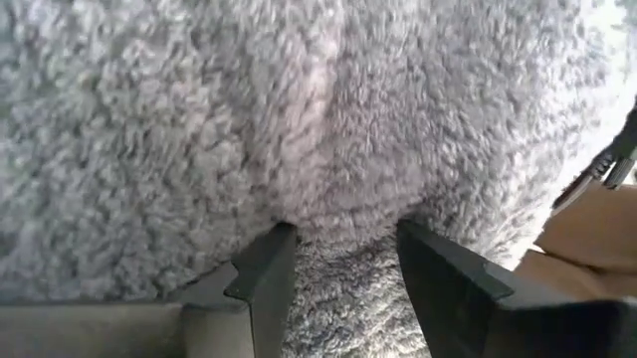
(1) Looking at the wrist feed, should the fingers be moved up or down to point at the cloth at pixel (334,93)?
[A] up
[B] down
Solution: [A]
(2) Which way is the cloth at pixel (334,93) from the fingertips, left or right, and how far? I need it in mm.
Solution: 6 mm left.
